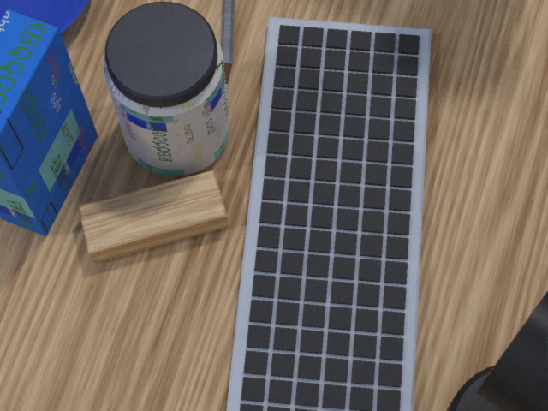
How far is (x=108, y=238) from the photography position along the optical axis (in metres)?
0.824

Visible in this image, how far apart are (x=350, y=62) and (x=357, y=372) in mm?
247

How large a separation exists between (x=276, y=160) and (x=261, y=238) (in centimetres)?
6.4

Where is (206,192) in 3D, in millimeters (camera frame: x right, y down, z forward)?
(-50, -10, 836)

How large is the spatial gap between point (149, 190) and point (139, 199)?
1.0 centimetres

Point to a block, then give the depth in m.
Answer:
[152,216], 0.830 m

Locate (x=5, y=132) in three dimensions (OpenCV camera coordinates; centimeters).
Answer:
(-16.8, -4.6, 70.7)

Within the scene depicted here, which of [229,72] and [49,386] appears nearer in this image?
[49,386]

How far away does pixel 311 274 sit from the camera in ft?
2.695

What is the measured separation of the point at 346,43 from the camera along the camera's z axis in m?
0.891

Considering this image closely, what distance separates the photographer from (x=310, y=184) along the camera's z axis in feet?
2.791

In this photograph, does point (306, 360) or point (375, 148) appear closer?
point (306, 360)

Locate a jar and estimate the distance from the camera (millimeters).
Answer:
[168, 87], 751 millimeters

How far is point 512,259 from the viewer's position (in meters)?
0.842

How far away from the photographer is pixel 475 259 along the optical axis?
2.764 ft

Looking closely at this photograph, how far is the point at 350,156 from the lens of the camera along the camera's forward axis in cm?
85.6

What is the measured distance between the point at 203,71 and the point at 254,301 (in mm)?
173

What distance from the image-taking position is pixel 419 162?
2.810ft

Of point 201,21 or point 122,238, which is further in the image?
point 122,238
